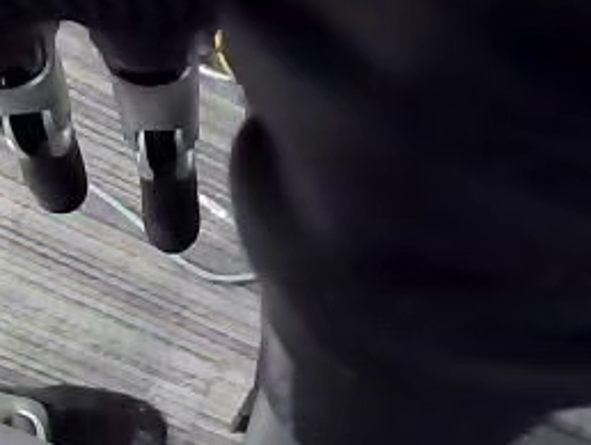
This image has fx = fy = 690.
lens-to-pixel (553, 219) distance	6.2 cm
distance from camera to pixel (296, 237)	7.7 cm
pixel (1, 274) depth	57.4 cm
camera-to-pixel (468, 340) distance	7.6 cm
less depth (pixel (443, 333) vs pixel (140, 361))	Pixel (443, 333)
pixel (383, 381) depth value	8.4 cm
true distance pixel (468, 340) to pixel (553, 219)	1.9 cm
